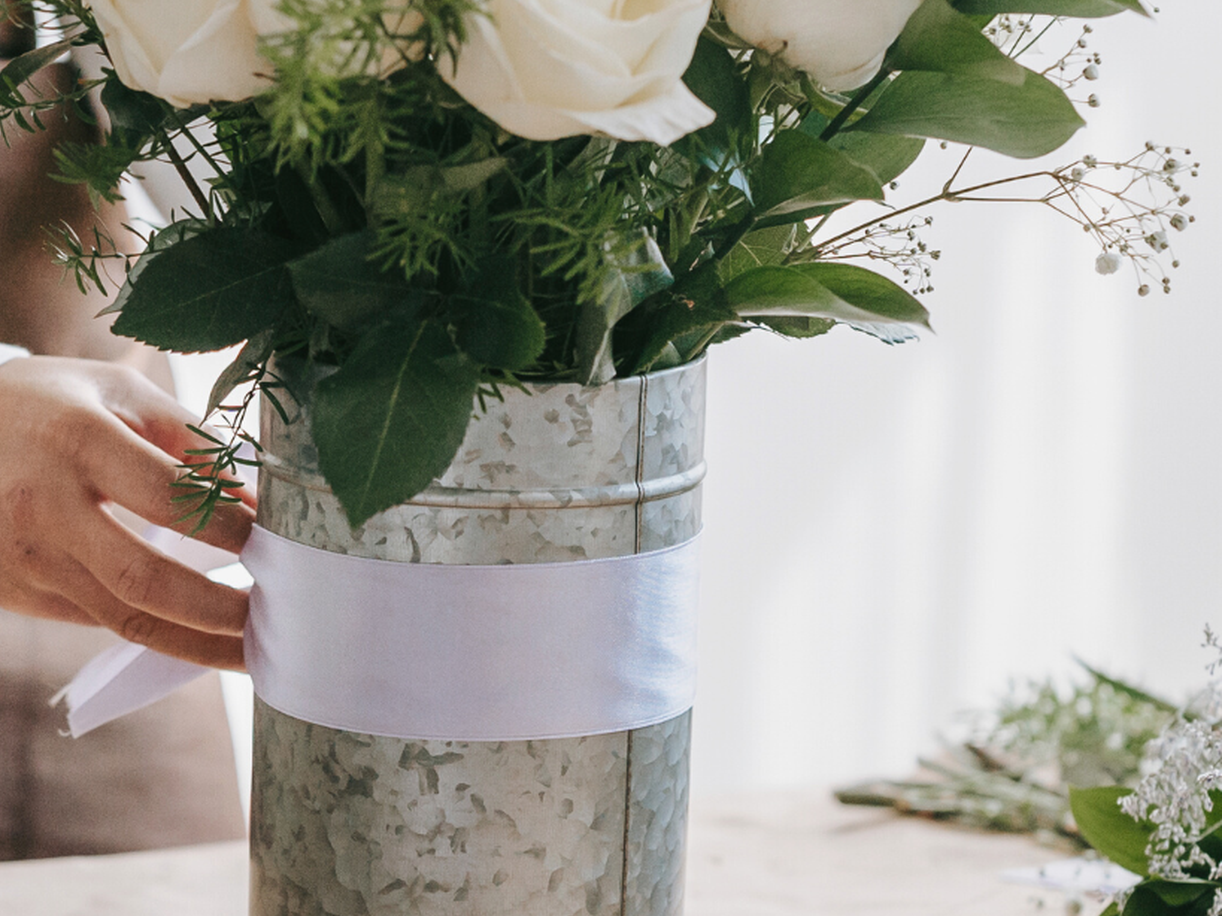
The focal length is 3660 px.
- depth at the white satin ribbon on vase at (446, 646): 1069 millimetres
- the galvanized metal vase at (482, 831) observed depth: 1086 millimetres
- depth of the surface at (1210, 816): 1177 millimetres
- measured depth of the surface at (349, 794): 1098 millimetres
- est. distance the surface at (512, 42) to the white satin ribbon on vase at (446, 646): 191 millimetres
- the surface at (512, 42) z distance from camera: 961 millimetres
